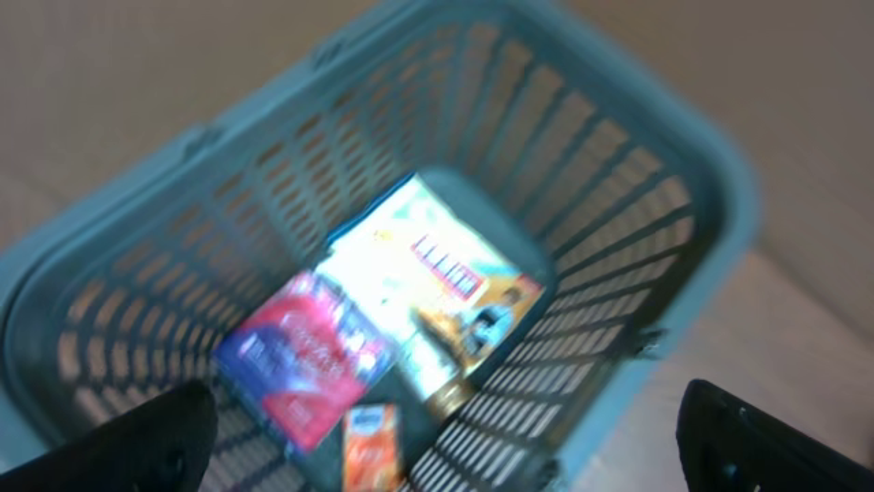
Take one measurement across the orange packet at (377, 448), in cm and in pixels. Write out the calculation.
Real size ≈ 5.2 cm
Endpoints: (344, 448), (398, 448)
Size in pixels = 398 − 344 = 54 px
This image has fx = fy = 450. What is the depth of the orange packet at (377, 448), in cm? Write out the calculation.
Depth = focal length × real size / size in pixels = 450 × 5.2 / 54 = 43.3 cm
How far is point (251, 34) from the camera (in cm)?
62.5
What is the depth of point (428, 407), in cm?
46.6
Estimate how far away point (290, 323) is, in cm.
42.4
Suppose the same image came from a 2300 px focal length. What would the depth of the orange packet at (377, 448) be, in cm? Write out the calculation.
Depth = focal length × real size / size in pixels = 2300 × 5.2 / 54 = 221.5 cm
